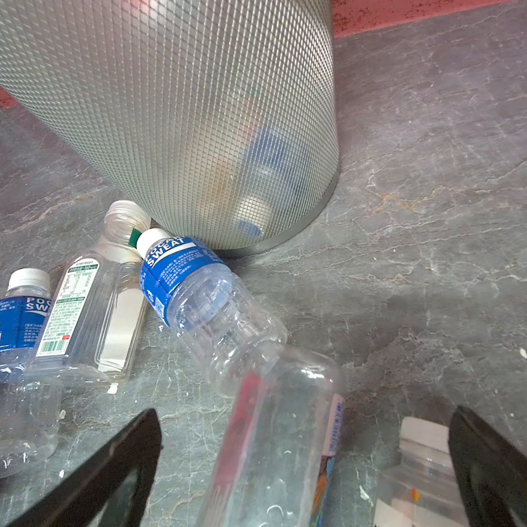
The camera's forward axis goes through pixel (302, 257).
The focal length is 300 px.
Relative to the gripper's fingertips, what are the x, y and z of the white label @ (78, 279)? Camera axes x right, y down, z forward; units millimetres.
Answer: (-184, -33, 153)
